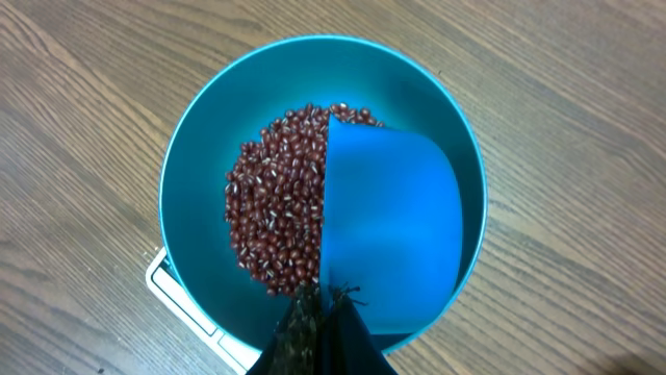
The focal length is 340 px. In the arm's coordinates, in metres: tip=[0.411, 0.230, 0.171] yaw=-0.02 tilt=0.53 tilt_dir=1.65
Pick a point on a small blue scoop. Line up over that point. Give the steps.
Small blue scoop: pixel (390, 229)
Where the gripper would land: (342, 250)
Error right in the image ≈ 0.018 m
Error up in the image ≈ 0.022 m
Image right, in the arm's axes = (cos(yaw), sin(yaw)) = (cos(-0.02), sin(-0.02)) = (1.000, -0.020)
Image up, in the arm's axes = (-sin(yaw), cos(yaw)) = (0.020, 1.000)
Move = error right × image right + error up × image up = 0.018 × (1.000, -0.020) + 0.022 × (0.020, 1.000) = (0.018, 0.022) m
New position = tip + move = (0.411, 0.230) + (0.018, 0.022) = (0.429, 0.252) m
Distance to move = √(0.018² + 0.022²) = 0.028 m
Already lined up (within 0.02 m)? 0.028 ≥ 0.02, so no
